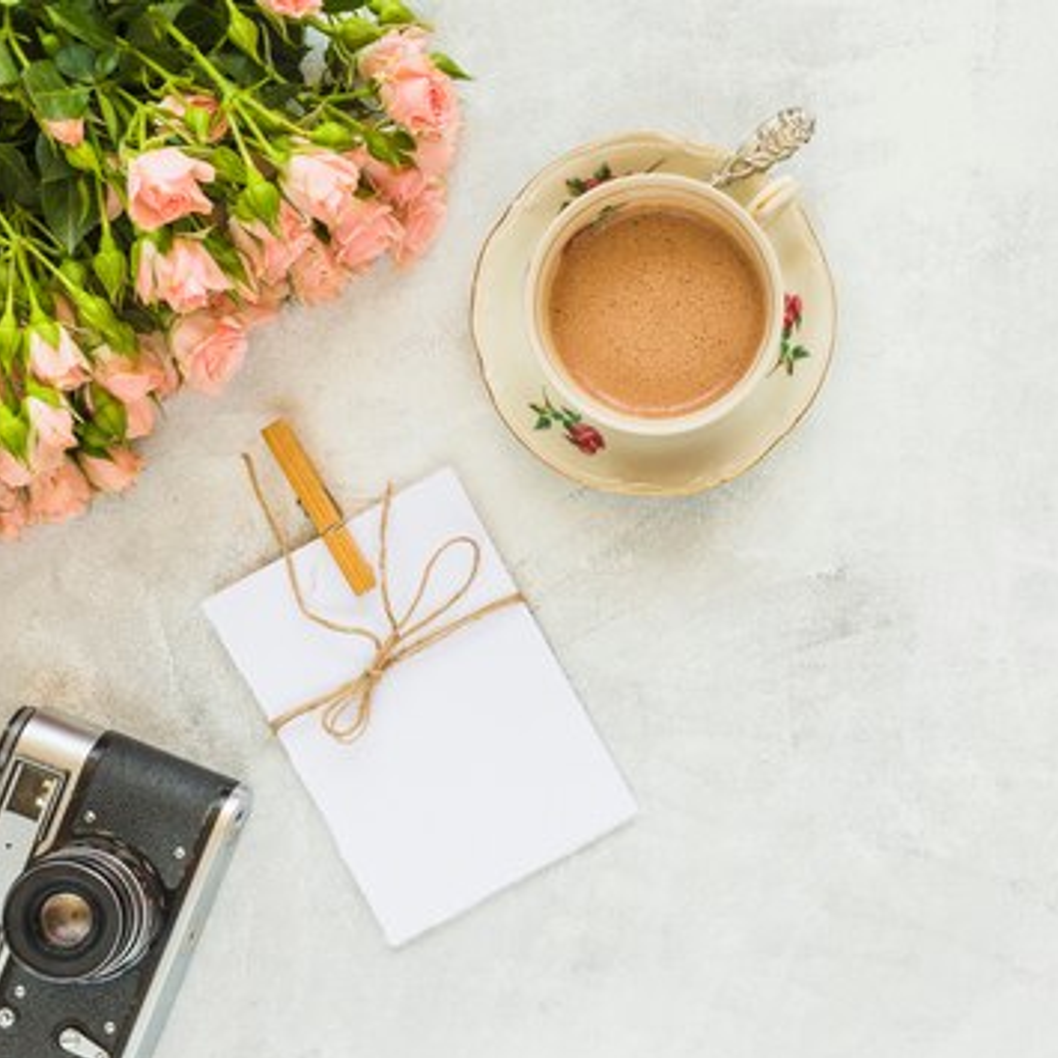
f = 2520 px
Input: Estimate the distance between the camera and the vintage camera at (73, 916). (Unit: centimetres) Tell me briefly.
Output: Roughly 92.3 cm from the viewpoint.
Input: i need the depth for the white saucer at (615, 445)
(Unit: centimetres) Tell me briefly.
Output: Around 93.8 cm.
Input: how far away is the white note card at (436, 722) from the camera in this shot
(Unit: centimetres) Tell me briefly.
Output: Around 97.1 cm.
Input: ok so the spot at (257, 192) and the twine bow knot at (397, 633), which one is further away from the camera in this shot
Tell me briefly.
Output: the twine bow knot at (397, 633)
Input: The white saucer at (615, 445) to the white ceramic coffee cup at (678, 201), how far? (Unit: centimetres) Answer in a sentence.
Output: It comes to 9.3 cm.
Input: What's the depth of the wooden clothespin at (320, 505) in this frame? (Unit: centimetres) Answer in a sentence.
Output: Its depth is about 95.7 cm.
